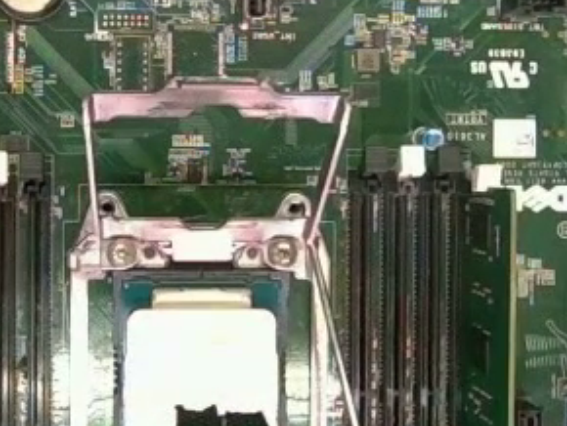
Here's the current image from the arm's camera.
Let me know the depth of the open socket near (190, 249). About 22.4 cm.
I want to know how far the spot at (436, 40) is from the camera. 23.8 cm.
Distance of the spot at (268, 350) from the lens? 22.8 cm.
